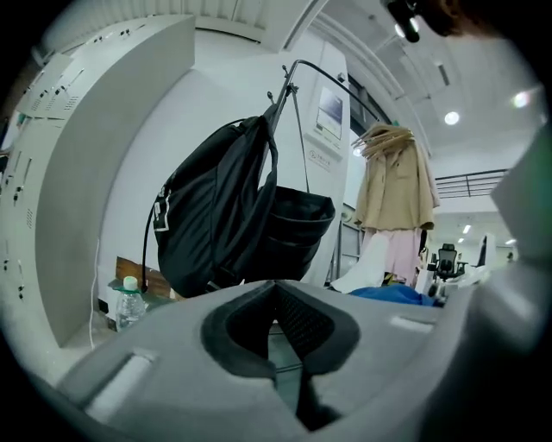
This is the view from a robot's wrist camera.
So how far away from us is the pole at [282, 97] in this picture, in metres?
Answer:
0.384 metres.
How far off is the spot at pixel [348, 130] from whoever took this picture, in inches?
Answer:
43.4 inches.
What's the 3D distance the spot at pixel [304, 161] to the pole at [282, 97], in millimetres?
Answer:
556 millimetres.
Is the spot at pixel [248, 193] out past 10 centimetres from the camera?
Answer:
Yes.
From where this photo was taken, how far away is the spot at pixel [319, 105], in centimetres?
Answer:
97.4 centimetres.
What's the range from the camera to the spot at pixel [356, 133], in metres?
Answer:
1.813 metres.
